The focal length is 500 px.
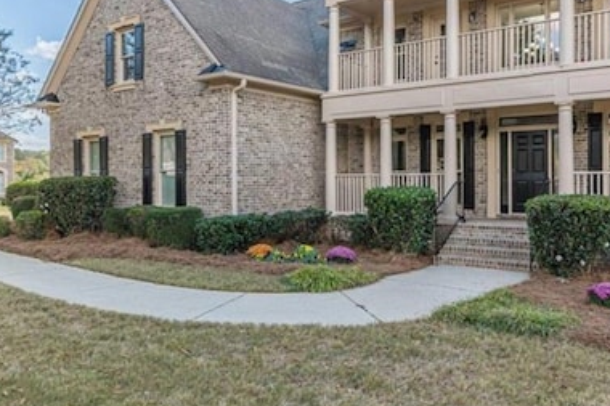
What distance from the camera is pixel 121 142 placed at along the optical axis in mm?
14297

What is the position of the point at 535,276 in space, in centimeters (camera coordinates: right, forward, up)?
(386, 792, -124)

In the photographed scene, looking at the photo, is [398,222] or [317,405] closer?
[317,405]

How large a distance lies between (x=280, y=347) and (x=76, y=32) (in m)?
14.0

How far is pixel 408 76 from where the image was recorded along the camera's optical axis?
11927 millimetres

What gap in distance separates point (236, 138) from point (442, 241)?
5235 millimetres

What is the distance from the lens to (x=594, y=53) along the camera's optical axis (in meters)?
8.93

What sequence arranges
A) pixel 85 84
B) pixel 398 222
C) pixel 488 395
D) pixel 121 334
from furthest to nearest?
pixel 85 84
pixel 398 222
pixel 121 334
pixel 488 395

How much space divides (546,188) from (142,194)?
10180 mm

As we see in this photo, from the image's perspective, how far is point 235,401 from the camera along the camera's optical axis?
12.5 ft

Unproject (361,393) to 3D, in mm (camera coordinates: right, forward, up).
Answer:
(450, 3841, -1450)

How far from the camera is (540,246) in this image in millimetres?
8085

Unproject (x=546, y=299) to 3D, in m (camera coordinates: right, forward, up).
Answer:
(3.29, 6.44, -1.32)

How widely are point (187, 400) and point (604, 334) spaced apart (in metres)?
4.02

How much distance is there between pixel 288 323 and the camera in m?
5.78

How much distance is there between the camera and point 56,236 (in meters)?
14.0

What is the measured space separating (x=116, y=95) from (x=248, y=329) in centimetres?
1086

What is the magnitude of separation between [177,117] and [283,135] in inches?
103

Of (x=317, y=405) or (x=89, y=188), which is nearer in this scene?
(x=317, y=405)

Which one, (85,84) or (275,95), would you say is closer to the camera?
(275,95)

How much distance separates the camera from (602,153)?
32.4 ft

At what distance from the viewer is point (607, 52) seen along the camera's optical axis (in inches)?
349

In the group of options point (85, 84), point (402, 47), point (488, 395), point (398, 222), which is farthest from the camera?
point (85, 84)
